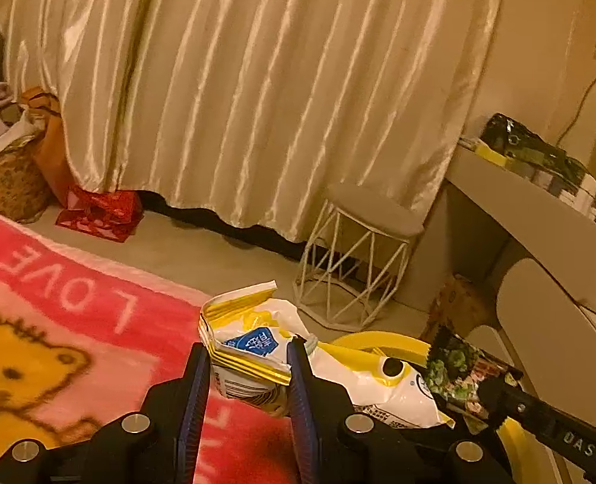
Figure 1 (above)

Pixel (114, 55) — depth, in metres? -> Somewhere near 1.10 m.
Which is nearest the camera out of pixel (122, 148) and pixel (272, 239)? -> Pixel (122, 148) is the nearer one.
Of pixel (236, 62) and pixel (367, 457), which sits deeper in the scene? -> It's pixel (236, 62).
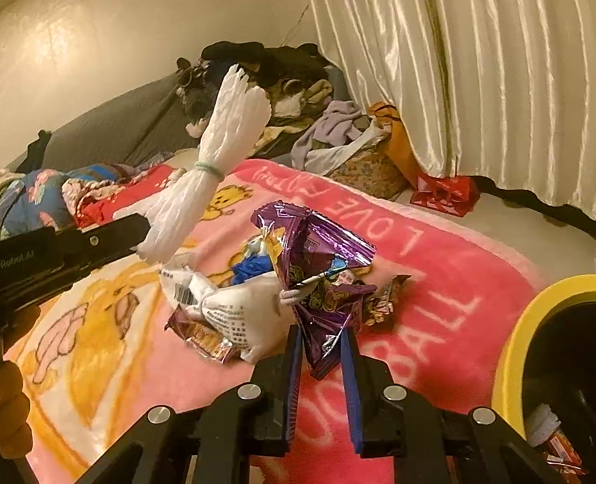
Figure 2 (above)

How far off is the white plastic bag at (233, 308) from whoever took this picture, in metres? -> 0.24 m from the camera.
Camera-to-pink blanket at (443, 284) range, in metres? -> About 0.27 m.
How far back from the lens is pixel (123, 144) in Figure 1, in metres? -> 1.31 m, roughly.
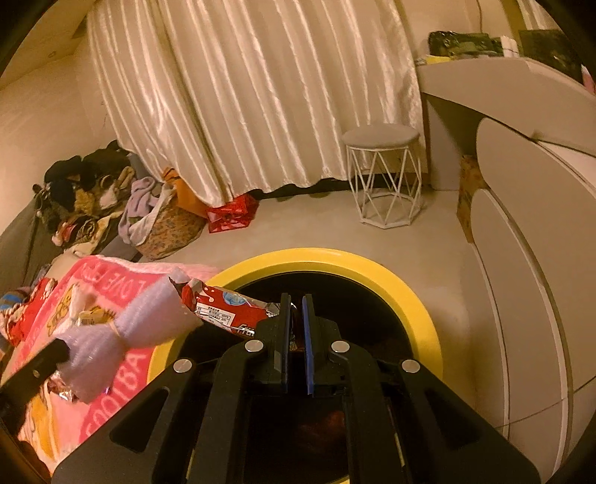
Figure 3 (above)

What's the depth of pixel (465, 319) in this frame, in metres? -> Roughly 0.59 m from the viewpoint.
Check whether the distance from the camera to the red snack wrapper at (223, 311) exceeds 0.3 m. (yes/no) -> no
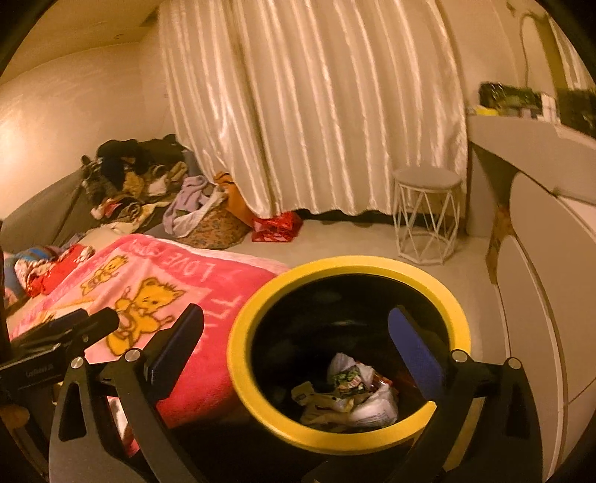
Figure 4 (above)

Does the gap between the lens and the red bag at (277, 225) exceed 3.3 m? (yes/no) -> no
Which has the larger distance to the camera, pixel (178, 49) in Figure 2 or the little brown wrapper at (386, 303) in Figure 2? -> My answer is pixel (178, 49) in Figure 2.
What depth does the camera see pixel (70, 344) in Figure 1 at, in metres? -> I'd say 0.26 m.
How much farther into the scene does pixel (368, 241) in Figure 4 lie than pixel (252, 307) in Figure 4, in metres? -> About 1.06 m further away.
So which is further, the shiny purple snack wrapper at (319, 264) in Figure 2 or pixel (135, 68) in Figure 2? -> Pixel (135, 68) in Figure 2 is further.
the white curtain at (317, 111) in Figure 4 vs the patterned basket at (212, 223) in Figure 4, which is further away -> The patterned basket is further away.
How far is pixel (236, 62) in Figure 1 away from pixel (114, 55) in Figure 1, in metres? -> About 0.46 m, straight-line.
